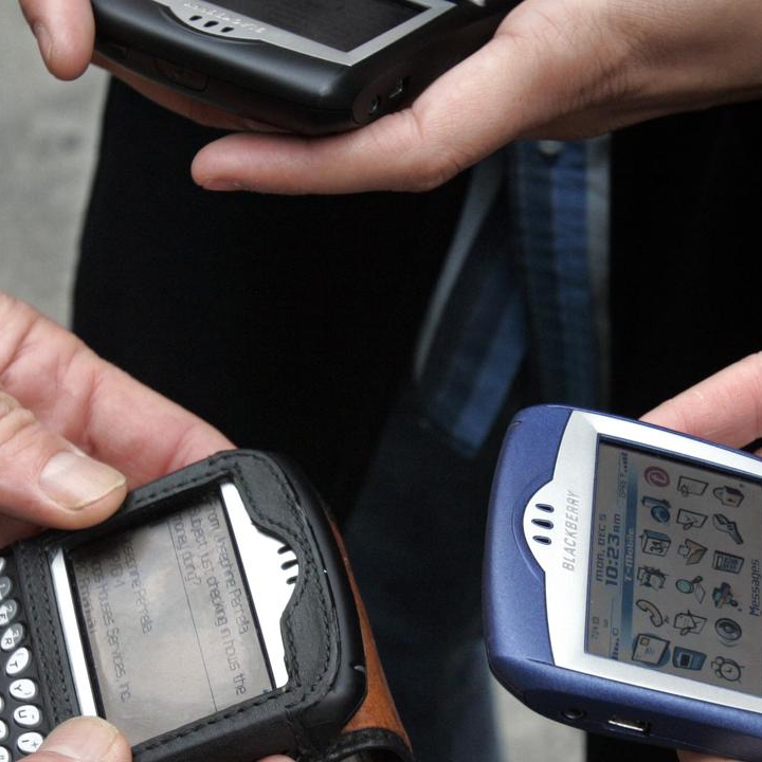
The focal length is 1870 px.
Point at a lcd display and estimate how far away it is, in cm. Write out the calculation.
Position in the image: (169, 621)
Edges: (164, 519), (176, 727)
Apparent span = sqrt((176 - 164)**2 + (727 - 519)**2) = 208 px
Physical span ~ 4.5 cm
Depth = focal length * physical span / apparent span = 1870 * 4.5 / 208 = 40.5 cm
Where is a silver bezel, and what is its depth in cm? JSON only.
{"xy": [576, 563], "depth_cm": 38.7}
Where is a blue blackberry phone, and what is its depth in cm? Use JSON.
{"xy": [705, 590], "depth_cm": 39.2}
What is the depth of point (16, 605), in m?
0.409
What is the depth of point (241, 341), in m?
0.502
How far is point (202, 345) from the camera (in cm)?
50.3
